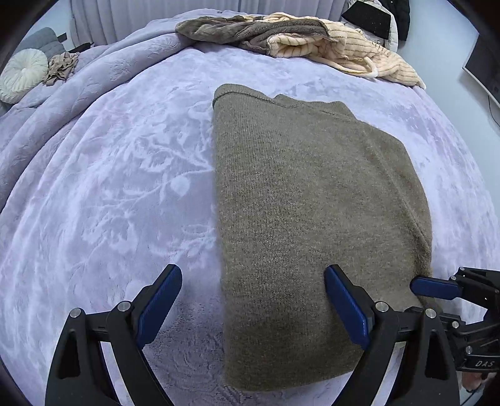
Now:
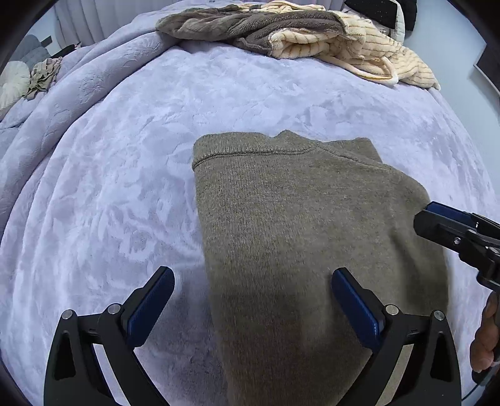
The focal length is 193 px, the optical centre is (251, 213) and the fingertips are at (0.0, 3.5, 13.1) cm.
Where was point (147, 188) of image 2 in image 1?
[171, 124]
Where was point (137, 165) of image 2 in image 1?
[164, 112]
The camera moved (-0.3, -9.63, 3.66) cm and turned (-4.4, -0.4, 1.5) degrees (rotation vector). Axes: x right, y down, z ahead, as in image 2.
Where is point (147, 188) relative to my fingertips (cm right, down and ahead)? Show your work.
Same point in image 1: (171, 124)
Lens distortion: too large to triangulate
Depth by eye ≈ 15.6 cm
Right of the camera ≈ -9.4 cm
Down from the camera ≈ -2.3 cm
From the fingertips = (right, down, depth) - fingertips = (-9.4, -2.3, 15.6) - (0.0, 3.5, 13.1) = (-9.4, -5.8, 2.5) cm
Between the fingers? no
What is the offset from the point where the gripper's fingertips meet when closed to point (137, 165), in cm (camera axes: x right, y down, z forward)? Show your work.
Same point in image 1: (164, 112)
Lens distortion: too large to triangulate
Depth by eye ≈ 16.2 cm
Right of the camera ≈ -11.3 cm
Down from the camera ≈ -4.8 cm
From the fingertips = (right, down, depth) - fingertips = (-11.3, -4.8, 16.2) - (0.0, 3.5, 13.1) = (-11.3, -8.3, 3.1) cm
Between the fingers? no
